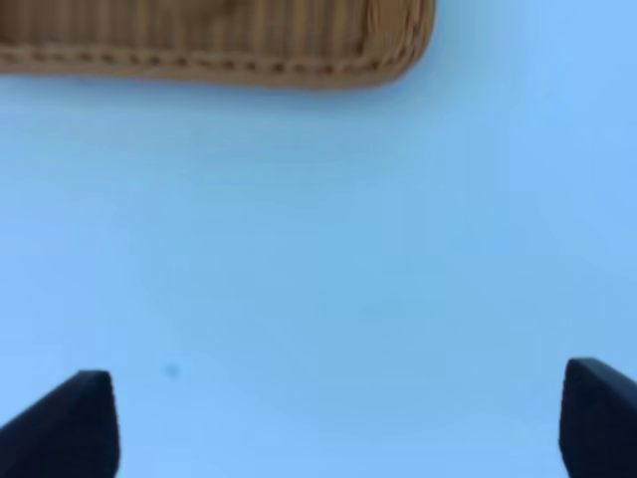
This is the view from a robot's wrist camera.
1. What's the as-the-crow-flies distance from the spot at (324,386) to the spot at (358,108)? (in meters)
0.179 meters
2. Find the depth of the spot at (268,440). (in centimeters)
35.6 centimeters
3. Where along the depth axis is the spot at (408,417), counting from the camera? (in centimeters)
35.5 centimeters
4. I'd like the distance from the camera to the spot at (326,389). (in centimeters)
36.0 centimeters
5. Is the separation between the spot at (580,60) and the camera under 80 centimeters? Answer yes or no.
yes
